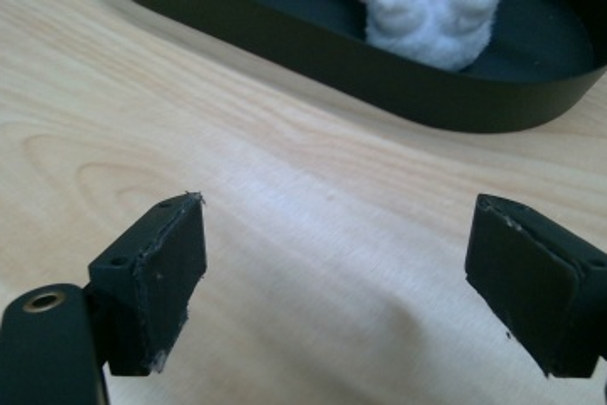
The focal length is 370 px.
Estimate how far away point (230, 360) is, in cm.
11.2
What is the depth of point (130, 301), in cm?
6.4
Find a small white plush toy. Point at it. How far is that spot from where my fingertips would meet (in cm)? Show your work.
Where the fingertips would meet: pixel (335, 223), depth ≈ 11.2 cm
Small white plush toy: pixel (434, 31), depth ≈ 14.6 cm
Forward = object depth − fingertip depth = 14.6 − 11.2 = 3.4 cm
Right of the fingertips ≈ 4.2 cm
Down from the fingertips ≈ -7.5 cm
Straight-line distance = √(forward² + right² + down²) = √(3.4² + 4.2² + (-7.5)²) = 9.2 cm
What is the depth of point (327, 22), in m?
0.19
